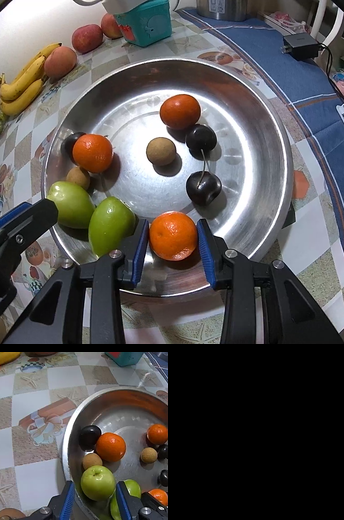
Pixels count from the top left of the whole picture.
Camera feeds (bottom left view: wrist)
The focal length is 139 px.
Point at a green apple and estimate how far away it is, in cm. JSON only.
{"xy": [97, 482], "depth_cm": 13.8}
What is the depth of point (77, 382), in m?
0.231
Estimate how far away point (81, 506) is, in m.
0.140
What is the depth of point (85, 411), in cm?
18.4
